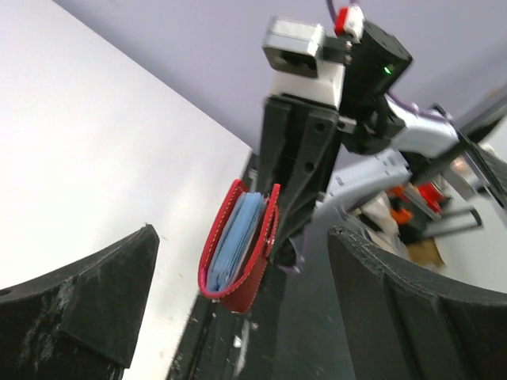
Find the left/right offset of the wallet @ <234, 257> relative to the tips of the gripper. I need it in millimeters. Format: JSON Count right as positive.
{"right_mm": -5}
